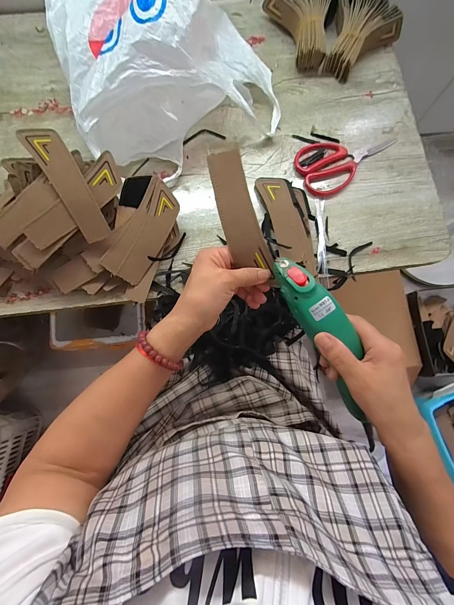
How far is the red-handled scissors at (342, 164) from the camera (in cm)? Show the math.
Edges: (301, 148), (392, 145)
Physical size parallel to the image plane ≈ 16.1 cm
Apparent size = √((392 − 301)² + (148 − 145)²) = 91 px
Focal length ≈ 280 px
Depth = focal length × physical size / apparent size = 280 × 16.1 / 91 = 49.5 cm
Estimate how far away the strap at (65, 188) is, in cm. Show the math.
Edges: (32, 129), (105, 238)
Physical size parallel to the image plane ≈ 17.0 cm
Apparent size = √((105 − 32)² + (238 − 129)²) = 131 px
Depth = focal length × physical size / apparent size = 280 × 17.0 / 131 = 36.3 cm
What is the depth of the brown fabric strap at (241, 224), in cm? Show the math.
Edges: (228, 148), (273, 285)
Physical size parallel to the image plane ≈ 15.6 cm
Apparent size = √((273 − 228)² + (285 − 148)²) = 144 px
Depth = focal length × physical size / apparent size = 280 × 15.6 / 144 = 30.3 cm
